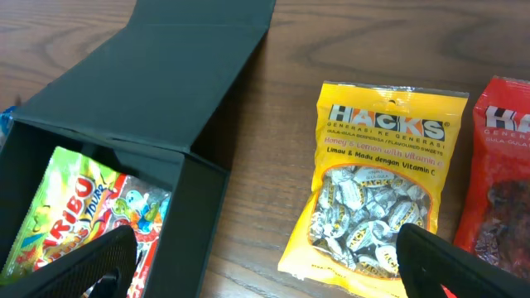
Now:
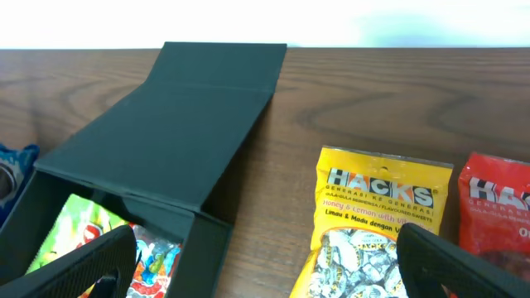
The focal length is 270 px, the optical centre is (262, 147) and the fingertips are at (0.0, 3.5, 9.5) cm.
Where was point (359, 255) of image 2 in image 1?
[363, 192]
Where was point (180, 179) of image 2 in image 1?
[167, 120]
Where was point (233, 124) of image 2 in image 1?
[225, 62]
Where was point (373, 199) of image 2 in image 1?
[379, 134]
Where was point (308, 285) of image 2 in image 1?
[309, 224]
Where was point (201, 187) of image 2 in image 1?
[190, 127]
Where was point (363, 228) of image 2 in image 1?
[367, 165]
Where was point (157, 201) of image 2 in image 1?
[144, 144]
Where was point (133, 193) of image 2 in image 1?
[118, 137]
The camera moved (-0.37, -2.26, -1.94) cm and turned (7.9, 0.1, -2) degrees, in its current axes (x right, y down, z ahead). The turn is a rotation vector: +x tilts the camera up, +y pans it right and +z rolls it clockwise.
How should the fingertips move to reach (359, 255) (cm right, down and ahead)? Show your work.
Match in image 1: (363, 192)
Lens distortion: small
Corrected for the turn = (363, 192) rotated by (-7.9, -0.1, 2) degrees = (364, 235)
Shift in y = 235 − 255 = -20 px
Pixels from centre = 235 − 147 = 88 px
Depth = (focal length × move down − pixels from centre × move ahead) / shift = (270 × (-2.26) − 88 × (-1.94)) / (-20) = (-610.2 − (-170.72)) / (-20) = -439.48 / (-20) = 22.0 cm
Right of the camera = (x − centre x) × depth / focal length = (359 − 262) × 22.0 / 270 = 7.9 cm
Down from the camera = (y − centre y) × depth / focal length = (255 − 147) × 22.0 / 270 = 8.8 cm
From the fingertips = (right, down, depth) − fingertips = (7.9, 8.8, 22.0) − (0.0, 3.5, 9.5) = (7.9, 5.3, 12.5) cm
Would the fingertips close on that exact spot? no
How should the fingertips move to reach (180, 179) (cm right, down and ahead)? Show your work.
Match in image 1: (167, 120)
Lens distortion: small
Corrected for the turn = (167, 120) rotated by (-7.9, -0.1, 2) degrees = (167, 154)
Shift in y = 154 − 179 = -25 px
Pixels from centre = 154 − 147 = 7 px
Depth = (focal length × move down − pixels from centre × move ahead) / shift = (270 × (-2.26) − 7 × (-1.94)) / (-25) = (-610.2 − (-13.58)) / (-25) = -596.62 / (-25) = 23.9 cm
Right of the camera = (x − centre x) × depth / focal length = (180 − 262) × 23.9 / 270 = -7.3 cm
Down from the camera = (y − centre y) × depth / focal length = (179 − 147) × 23.9 / 270 = 2.8 cm
From the fingertips = (right, down, depth) − fingertips = (-7.3, 2.8, 23.9) − (0.0, 3.5, 9.5) = (-7.3, -0.7, 14.4) cm
Would the fingertips close on that exact spot? no
